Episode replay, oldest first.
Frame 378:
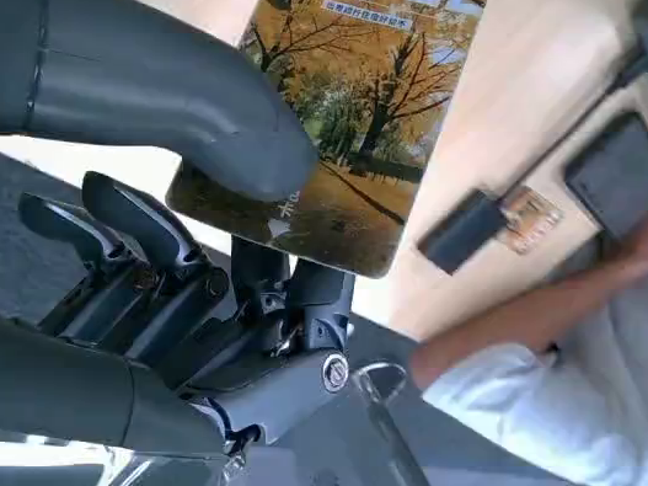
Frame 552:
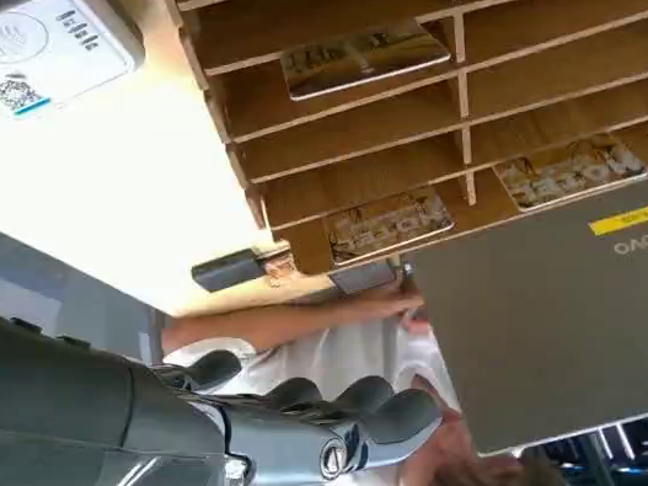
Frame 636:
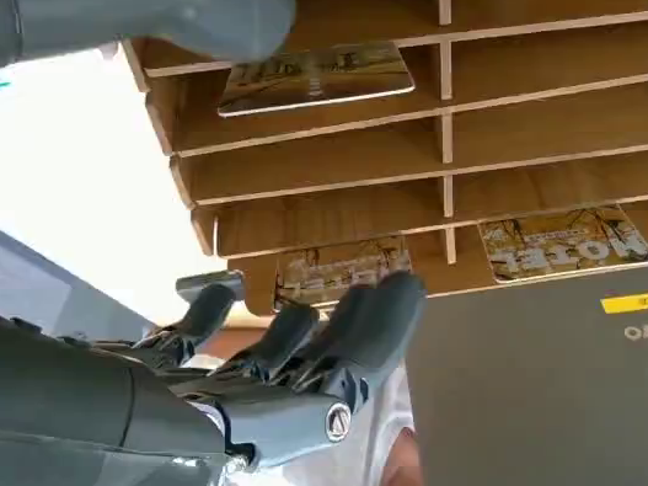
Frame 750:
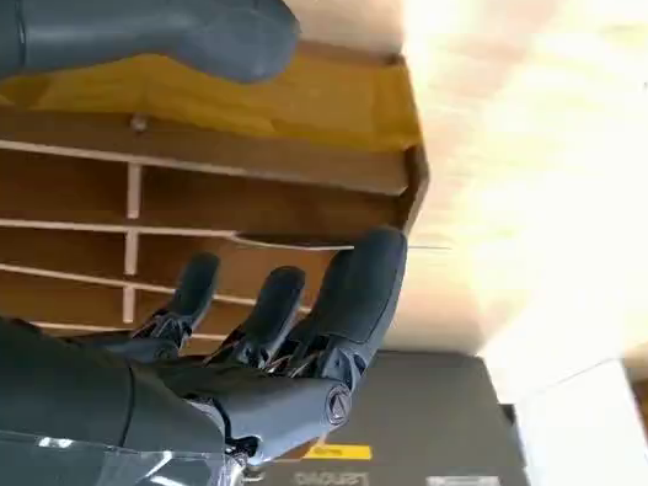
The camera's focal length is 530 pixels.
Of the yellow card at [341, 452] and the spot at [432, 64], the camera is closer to the spot at [432, 64].
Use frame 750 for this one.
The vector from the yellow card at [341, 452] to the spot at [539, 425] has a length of 334 mm.
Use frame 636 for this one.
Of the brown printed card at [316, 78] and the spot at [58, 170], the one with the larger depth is the spot at [58, 170].
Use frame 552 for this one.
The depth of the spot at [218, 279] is 574 mm.
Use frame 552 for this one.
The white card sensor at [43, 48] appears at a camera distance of 245 mm.
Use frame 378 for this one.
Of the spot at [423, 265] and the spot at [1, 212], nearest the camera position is the spot at [423, 265].
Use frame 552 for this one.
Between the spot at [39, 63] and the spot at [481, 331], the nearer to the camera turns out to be the spot at [39, 63].
